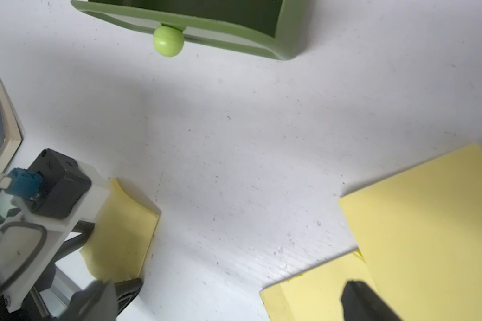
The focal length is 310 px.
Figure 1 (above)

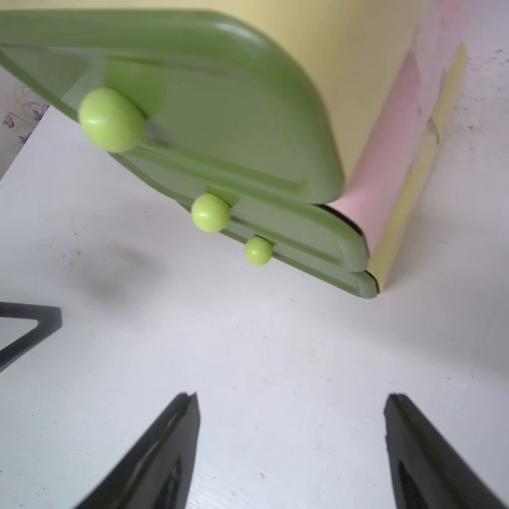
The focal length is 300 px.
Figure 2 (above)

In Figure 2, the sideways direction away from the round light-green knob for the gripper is right.
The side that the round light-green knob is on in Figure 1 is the left.
